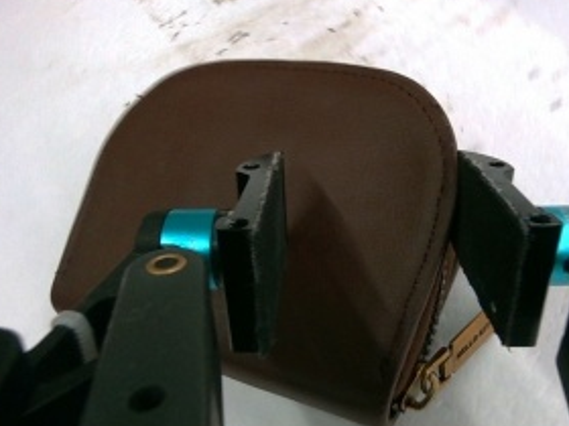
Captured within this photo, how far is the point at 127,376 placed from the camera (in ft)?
0.175

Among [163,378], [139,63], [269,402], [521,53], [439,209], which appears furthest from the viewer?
[139,63]

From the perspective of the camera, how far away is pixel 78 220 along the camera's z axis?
148 millimetres

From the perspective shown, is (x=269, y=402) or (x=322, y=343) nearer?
(x=322, y=343)

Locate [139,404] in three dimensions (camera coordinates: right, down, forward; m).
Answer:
(-0.016, 0.021, 0.051)

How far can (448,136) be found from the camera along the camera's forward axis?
102 millimetres

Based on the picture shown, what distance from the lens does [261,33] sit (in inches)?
7.35

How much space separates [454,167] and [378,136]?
0.066ft

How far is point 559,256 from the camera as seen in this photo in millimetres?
73

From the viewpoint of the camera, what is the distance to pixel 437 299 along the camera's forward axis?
0.321ft

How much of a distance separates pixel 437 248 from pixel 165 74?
14.3cm

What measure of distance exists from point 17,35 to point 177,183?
16.1cm

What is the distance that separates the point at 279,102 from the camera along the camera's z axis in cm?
12.8

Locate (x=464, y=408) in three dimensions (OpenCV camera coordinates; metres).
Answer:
(0.045, 0.049, 0.105)

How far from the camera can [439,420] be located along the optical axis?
0.105 m

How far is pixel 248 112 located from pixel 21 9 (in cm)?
18.3

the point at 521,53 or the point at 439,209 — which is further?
the point at 521,53

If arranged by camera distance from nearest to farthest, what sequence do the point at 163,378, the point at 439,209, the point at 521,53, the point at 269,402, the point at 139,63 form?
the point at 163,378, the point at 439,209, the point at 269,402, the point at 521,53, the point at 139,63

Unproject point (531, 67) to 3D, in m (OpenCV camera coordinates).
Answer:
(0.085, -0.050, 0.143)

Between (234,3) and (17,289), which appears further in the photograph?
(234,3)

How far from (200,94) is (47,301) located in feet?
0.279

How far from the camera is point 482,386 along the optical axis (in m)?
0.106

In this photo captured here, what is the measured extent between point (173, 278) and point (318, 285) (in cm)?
4.0
